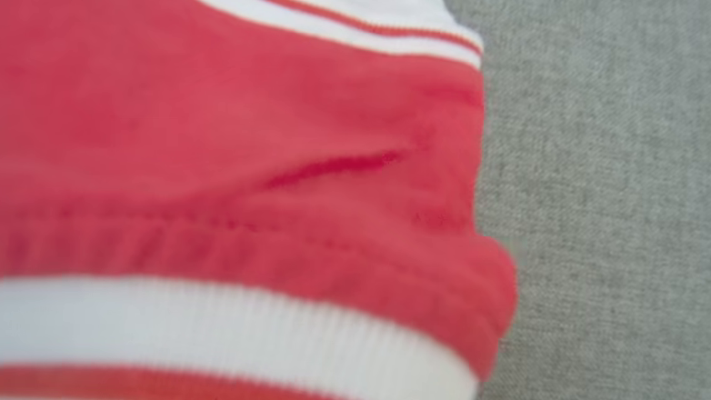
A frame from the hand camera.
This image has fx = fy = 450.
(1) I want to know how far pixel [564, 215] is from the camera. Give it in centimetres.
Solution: Estimated at 10.9 centimetres.
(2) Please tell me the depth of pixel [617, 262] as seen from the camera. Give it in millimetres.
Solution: Looks like 108 millimetres.
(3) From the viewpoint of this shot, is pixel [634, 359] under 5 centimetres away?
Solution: Nope
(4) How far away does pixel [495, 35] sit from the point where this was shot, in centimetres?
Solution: About 11.6 centimetres from the camera.
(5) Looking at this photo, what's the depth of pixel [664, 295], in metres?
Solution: Its depth is about 0.108 metres.
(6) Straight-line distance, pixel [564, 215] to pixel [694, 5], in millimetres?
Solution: It comes to 67 millimetres.
